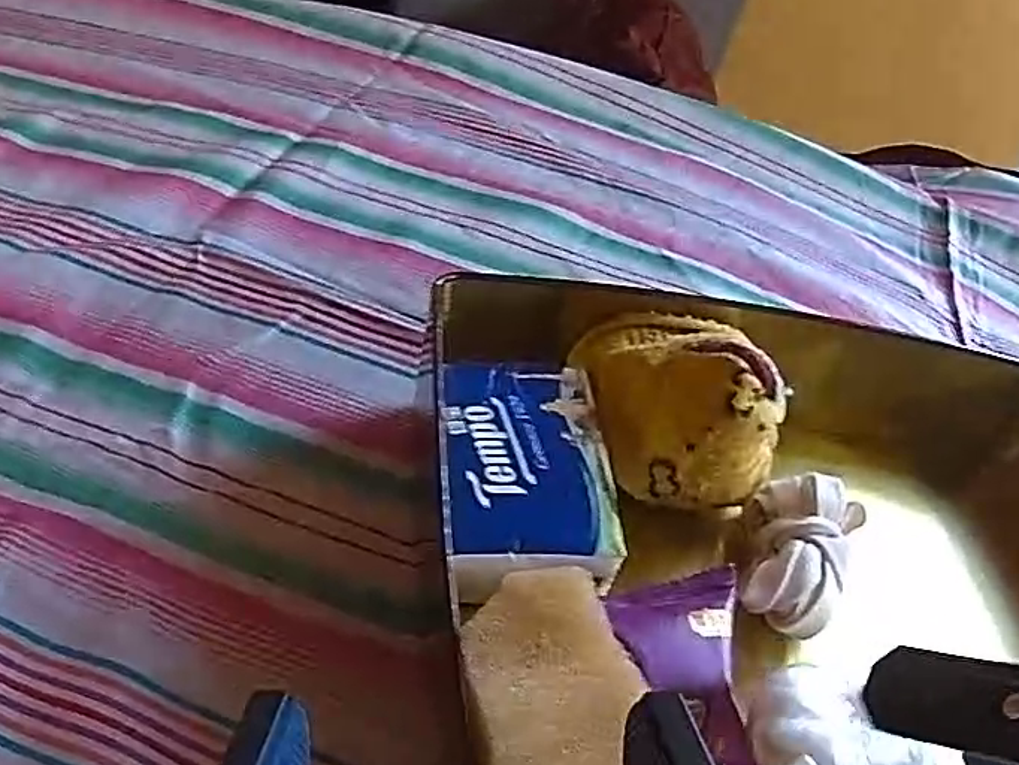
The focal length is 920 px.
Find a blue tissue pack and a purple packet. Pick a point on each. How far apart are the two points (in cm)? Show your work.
Blue tissue pack: pixel (529, 495), depth ≈ 25.0 cm
Purple packet: pixel (679, 629), depth ≈ 22.0 cm
Difference in the image plane ≈ 4.8 cm
Depth difference = 25.0 − 22.0 = 3.0 cm
Straight-line distance = √(difference in the image plane² + depth difference²) = √(4.8² + 3.0²) = 5.7 cm
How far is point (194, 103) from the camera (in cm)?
43.0
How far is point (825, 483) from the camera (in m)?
0.271
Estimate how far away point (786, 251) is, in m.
0.444
